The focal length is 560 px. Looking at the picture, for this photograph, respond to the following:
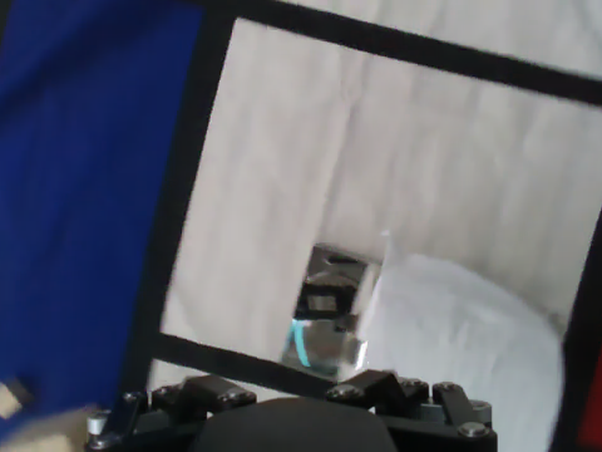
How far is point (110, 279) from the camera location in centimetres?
43.9

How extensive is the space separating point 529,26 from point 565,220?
0.141 metres

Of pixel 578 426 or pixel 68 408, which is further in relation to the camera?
pixel 68 408

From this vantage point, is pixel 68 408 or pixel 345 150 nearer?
pixel 345 150

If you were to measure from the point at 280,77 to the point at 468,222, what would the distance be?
17.5 cm

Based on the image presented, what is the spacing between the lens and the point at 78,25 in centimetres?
41.8

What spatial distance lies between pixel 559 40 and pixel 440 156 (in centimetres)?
11.5

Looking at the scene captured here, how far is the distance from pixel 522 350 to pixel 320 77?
24.5cm

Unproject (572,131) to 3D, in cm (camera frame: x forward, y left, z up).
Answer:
(40.8, -19.5, 6.8)

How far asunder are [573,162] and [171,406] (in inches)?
14.24

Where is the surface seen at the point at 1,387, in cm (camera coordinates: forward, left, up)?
(44.8, 23.4, -12.6)

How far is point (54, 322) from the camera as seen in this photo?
444 mm

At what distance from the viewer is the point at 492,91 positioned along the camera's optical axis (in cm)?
40.9

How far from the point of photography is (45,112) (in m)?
0.431

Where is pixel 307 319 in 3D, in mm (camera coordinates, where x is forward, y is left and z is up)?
(428, -5, -71)

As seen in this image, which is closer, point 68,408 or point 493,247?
point 493,247

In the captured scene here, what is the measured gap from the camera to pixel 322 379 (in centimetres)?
43.0

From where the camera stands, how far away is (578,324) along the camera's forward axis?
1.365ft

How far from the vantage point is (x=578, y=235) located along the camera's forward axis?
0.412 meters

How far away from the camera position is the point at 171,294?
436 millimetres

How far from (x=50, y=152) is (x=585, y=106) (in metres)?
0.396
